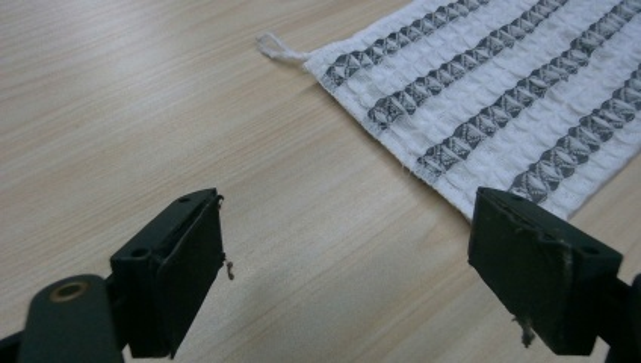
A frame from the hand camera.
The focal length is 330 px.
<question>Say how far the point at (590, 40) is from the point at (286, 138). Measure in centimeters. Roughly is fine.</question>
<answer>~18 cm.</answer>
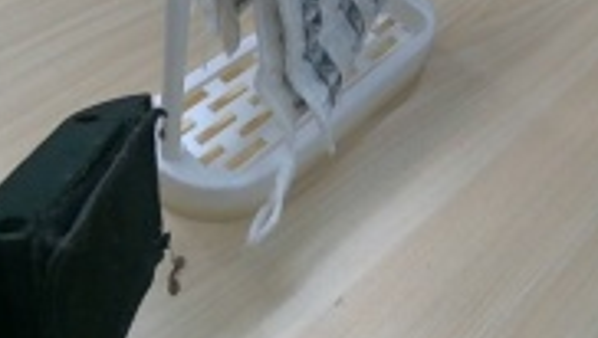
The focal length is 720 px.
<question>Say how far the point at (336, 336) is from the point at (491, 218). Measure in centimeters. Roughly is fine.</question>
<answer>~9 cm.</answer>
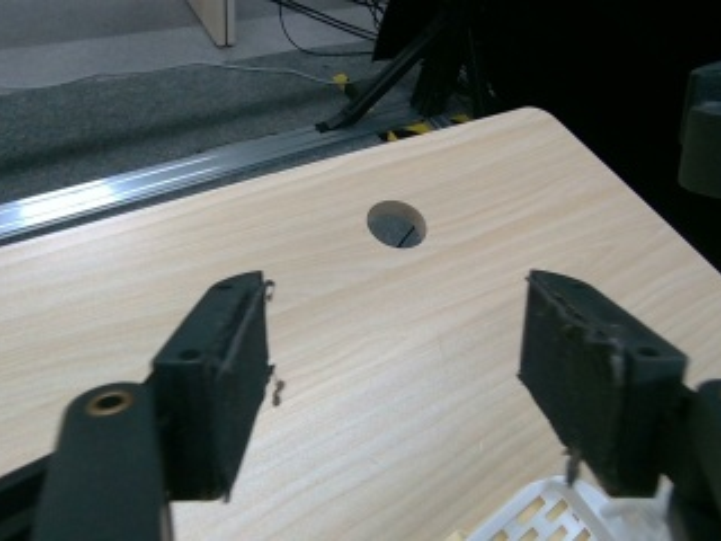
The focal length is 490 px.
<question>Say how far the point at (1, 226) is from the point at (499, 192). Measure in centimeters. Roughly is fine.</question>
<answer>~103 cm.</answer>
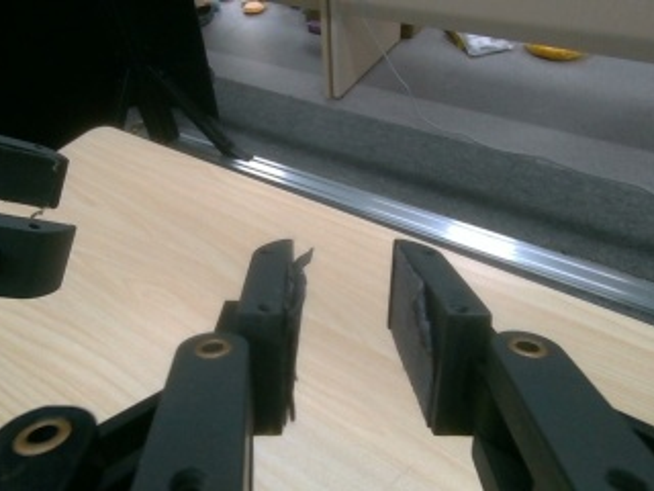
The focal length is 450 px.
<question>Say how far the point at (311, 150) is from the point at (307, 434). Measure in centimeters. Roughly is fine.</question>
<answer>~132 cm.</answer>
